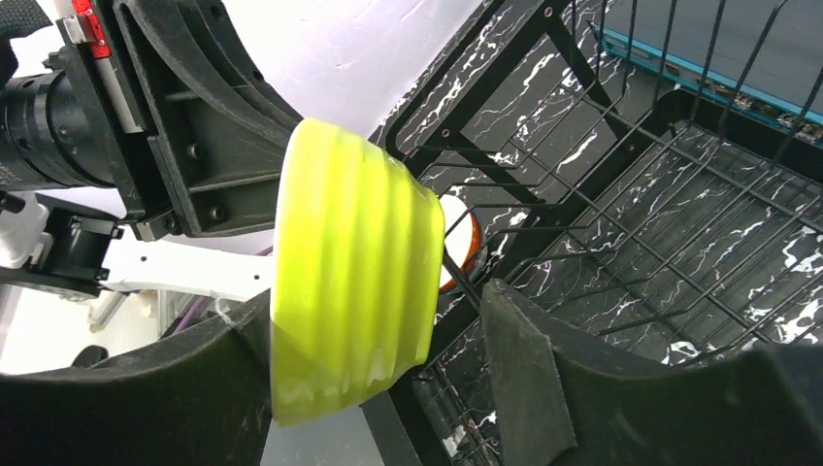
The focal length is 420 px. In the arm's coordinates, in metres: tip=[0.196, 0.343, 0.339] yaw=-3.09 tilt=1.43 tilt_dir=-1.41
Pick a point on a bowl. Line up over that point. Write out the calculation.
Bowl: at (358, 217)
Where the gripper would land: (634, 395)
Gap right in the picture ≈ 0.023 m (measured parallel to the ground, though from here the point appears left of the landing spot)
Gap up in the picture ≈ 0.002 m
Picture right, in the arm's axes = (cos(yaw), sin(yaw)) = (cos(-3.09), sin(-3.09)) = (-0.999, -0.052)
Picture up, in the arm's axes = (-sin(yaw), cos(yaw)) = (0.052, -0.999)
Move = gap right * picture right + gap up * picture up = 0.023 * (-0.999, -0.052) + 0.002 * (0.052, -0.999) = (-0.023, -0.003) m
New position = tip + move = (0.196, 0.343) + (-0.023, -0.003) = (0.173, 0.340) m
Length of the move = sqrt((-0.023)^2 + (-0.003)^2) = 0.023 m
Already lined up (within 0.02 m)? 0.023 >= 0.02, so no
